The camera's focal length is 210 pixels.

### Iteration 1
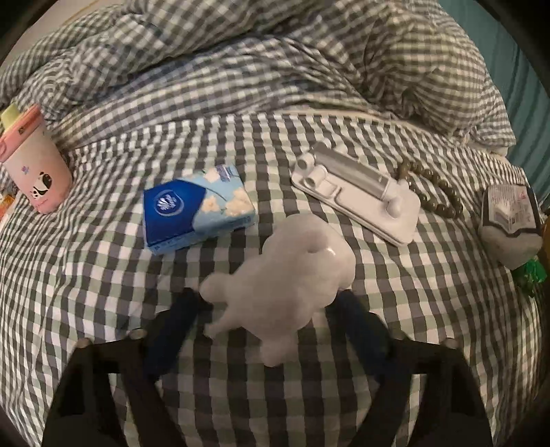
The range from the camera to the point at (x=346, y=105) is 25.9 cm.

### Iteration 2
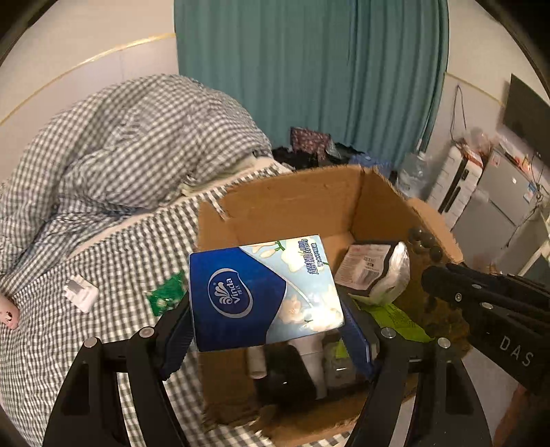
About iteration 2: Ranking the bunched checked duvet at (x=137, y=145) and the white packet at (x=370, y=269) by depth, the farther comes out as the bunched checked duvet.
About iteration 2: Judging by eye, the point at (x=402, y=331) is 16.8 cm from the camera.

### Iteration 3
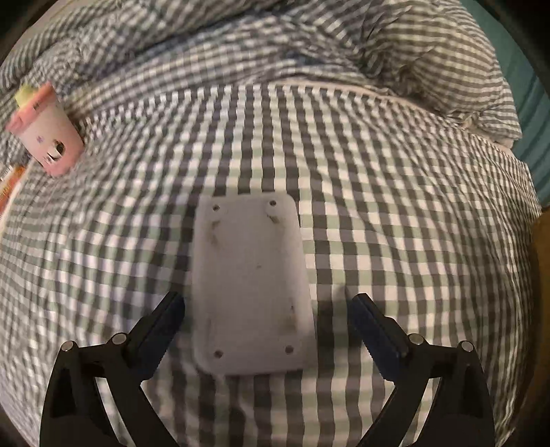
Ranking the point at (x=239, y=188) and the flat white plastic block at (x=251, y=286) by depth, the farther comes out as the point at (x=239, y=188).
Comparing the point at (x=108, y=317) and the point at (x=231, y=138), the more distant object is the point at (x=231, y=138).
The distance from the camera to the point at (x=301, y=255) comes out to 12.1 cm.
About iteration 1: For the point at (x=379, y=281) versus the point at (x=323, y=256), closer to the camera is the point at (x=323, y=256).
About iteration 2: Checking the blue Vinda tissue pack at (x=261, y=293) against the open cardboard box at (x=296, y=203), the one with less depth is the blue Vinda tissue pack.
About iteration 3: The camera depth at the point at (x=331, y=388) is 9.7 cm.
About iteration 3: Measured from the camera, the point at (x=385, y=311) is 11.8 cm away.
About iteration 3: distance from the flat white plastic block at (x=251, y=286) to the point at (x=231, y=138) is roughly 14.0 cm
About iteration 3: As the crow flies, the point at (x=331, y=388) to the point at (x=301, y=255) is 8.5 cm.
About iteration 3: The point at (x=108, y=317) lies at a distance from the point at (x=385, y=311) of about 19.2 cm.
